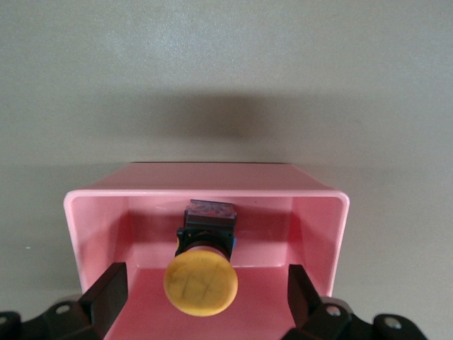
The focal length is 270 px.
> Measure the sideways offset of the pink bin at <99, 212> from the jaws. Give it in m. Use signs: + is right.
-0.066
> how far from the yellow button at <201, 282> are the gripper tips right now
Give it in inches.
1.0
